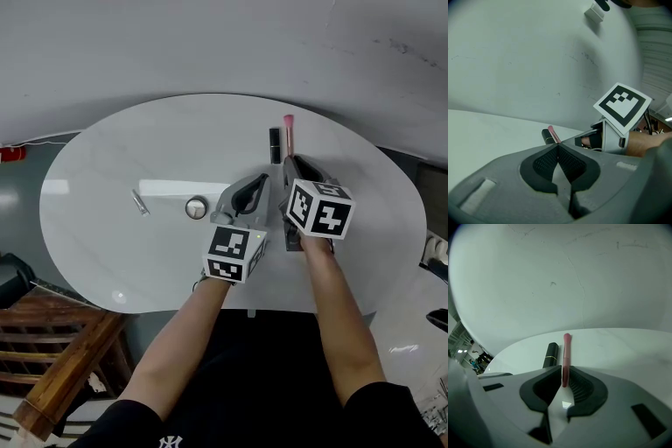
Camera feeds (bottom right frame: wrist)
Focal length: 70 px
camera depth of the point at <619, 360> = 0.078 m
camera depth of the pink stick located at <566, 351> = 0.135 m
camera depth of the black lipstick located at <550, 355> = 0.131 m
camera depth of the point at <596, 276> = 0.090 m
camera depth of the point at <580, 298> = 0.131 m
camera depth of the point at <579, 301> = 0.137 m
